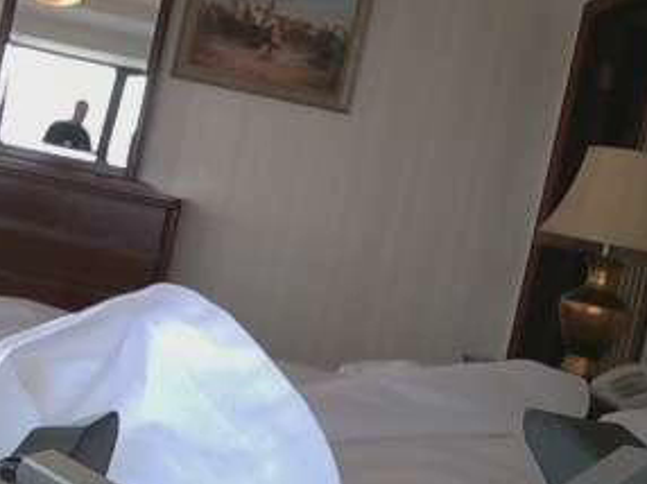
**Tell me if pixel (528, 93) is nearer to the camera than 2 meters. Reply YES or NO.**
NO

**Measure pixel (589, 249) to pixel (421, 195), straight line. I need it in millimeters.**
1213 millimeters

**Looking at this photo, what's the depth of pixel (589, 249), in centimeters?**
275.8 centimeters

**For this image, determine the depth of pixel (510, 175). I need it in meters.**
3.926 meters

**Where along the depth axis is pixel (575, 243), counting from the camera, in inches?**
106.8 inches

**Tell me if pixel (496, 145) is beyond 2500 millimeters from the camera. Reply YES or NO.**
YES

